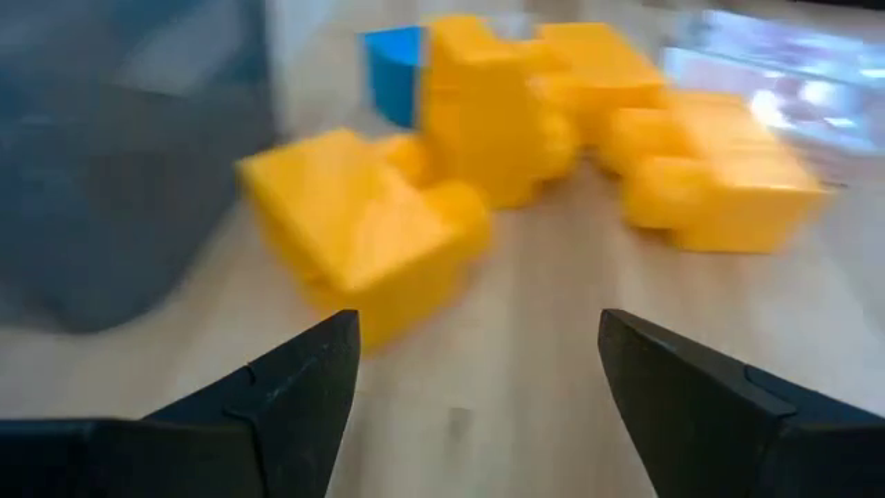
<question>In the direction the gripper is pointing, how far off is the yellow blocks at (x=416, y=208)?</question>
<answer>about 3.1cm</answer>
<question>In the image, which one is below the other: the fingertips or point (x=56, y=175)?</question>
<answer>the fingertips</answer>
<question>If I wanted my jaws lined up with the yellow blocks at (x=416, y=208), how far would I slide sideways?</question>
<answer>1.8cm left</answer>
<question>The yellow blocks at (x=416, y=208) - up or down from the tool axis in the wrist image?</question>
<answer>up</answer>
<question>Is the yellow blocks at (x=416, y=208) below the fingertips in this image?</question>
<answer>no</answer>
